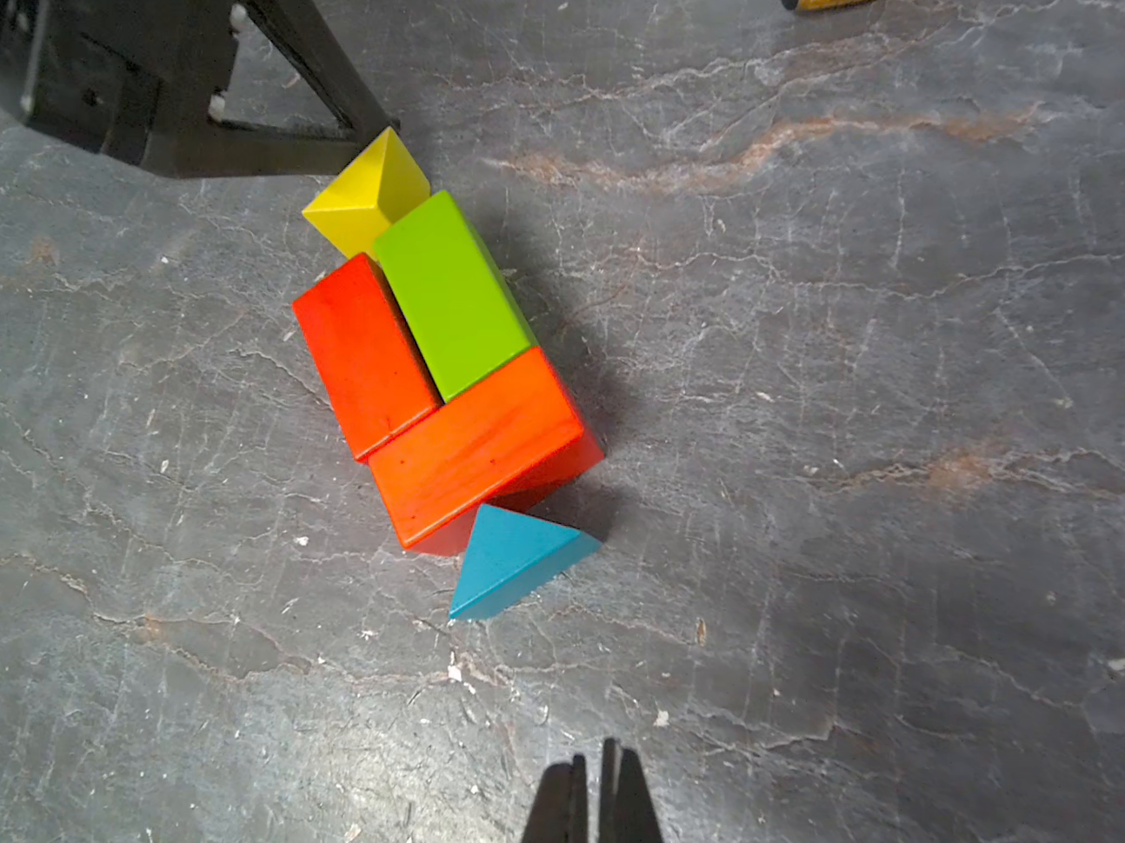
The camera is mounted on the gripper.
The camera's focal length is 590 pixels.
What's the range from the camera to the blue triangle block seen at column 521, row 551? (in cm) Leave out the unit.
15.4
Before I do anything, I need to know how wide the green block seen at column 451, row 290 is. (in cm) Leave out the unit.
3.2
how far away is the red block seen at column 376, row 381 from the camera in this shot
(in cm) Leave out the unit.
17.6
